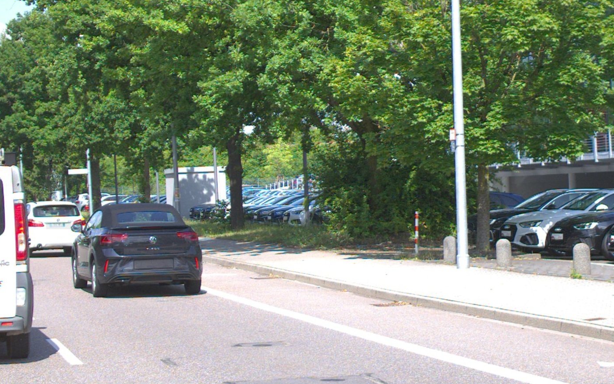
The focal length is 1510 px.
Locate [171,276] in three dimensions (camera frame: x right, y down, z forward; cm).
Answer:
(-212, 132, 2376)

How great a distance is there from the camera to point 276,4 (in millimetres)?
33078

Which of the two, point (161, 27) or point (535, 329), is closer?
point (535, 329)

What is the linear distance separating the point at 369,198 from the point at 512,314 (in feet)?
65.1

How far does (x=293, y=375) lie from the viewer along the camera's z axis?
1347 cm

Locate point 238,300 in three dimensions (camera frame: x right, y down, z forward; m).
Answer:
(-1.06, 1.67, 23.28)

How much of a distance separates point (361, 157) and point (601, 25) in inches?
477

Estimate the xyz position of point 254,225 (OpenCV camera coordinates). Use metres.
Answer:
(-1.75, 1.12, 50.76)

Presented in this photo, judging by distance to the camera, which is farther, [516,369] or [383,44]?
[383,44]

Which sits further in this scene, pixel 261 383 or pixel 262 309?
pixel 262 309

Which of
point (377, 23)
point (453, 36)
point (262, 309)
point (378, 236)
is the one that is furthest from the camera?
point (378, 236)

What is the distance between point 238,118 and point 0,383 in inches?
995

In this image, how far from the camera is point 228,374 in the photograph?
13725mm

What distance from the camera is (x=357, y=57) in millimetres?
33958

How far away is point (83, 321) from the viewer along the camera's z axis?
20127 millimetres

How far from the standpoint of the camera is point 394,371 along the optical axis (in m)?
13.4

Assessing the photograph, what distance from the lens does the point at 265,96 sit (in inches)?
1556

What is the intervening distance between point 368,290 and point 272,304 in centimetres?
253

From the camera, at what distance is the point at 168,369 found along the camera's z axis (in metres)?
14.0

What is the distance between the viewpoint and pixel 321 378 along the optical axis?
13137 mm

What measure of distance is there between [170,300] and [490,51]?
9.65 m

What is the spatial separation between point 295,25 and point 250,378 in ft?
71.8

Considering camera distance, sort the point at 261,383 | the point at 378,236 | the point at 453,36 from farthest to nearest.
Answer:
1. the point at 378,236
2. the point at 453,36
3. the point at 261,383
